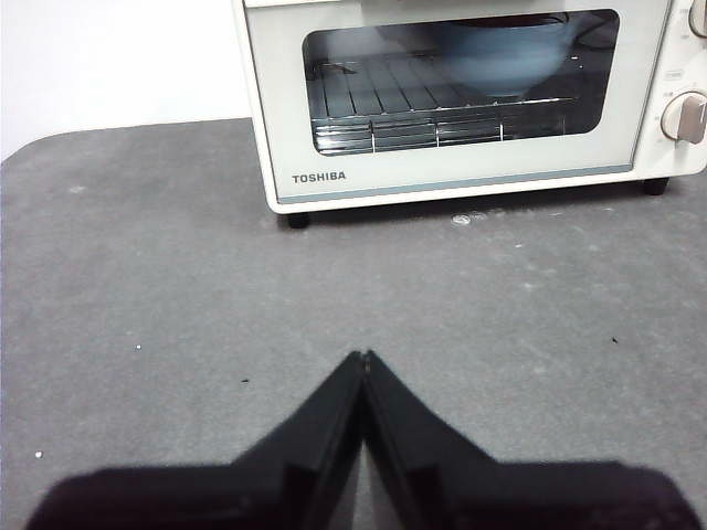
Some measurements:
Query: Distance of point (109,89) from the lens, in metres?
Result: 0.663 m
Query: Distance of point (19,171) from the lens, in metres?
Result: 0.580 m
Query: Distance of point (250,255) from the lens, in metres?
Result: 0.400 m
